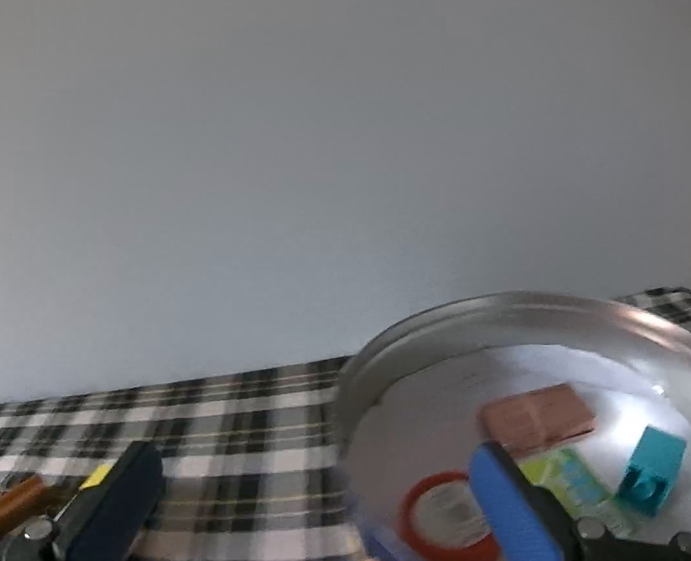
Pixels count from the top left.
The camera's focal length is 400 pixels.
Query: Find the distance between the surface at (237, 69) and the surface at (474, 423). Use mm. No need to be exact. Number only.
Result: 319
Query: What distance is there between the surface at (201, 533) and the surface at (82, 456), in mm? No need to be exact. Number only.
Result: 150
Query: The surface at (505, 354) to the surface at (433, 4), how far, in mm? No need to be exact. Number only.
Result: 304
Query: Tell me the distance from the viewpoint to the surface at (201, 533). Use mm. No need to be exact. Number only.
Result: 186
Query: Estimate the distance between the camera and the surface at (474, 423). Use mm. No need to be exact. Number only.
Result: 245
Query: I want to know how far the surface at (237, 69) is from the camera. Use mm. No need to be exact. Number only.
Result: 282
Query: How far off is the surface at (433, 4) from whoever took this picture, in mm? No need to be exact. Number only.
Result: 277
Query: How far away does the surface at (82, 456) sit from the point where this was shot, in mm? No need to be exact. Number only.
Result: 251
